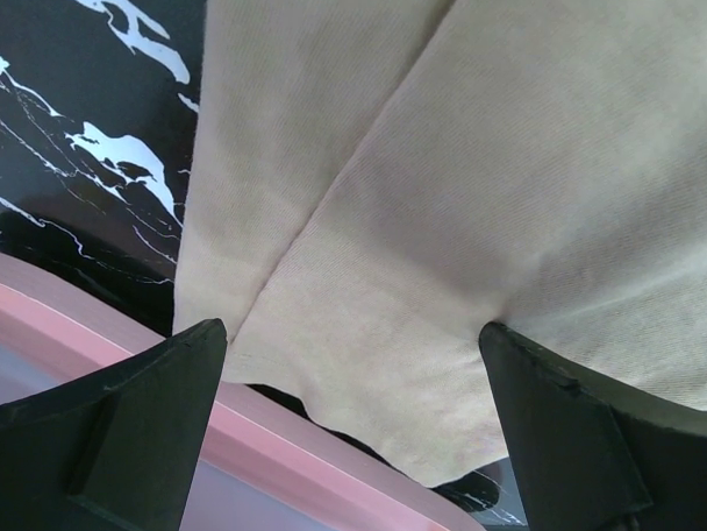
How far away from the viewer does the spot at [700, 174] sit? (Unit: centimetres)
Its depth is about 8.8 centimetres.

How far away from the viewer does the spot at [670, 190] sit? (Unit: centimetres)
Its depth is about 9.3 centimetres.

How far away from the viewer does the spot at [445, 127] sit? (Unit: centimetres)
Its depth is about 10.2 centimetres.

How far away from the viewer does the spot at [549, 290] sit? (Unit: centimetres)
Its depth is about 12.1 centimetres.

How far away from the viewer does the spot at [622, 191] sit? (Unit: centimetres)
Its depth is about 9.8 centimetres.

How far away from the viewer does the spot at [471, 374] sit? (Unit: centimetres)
Its depth is about 16.2 centimetres.

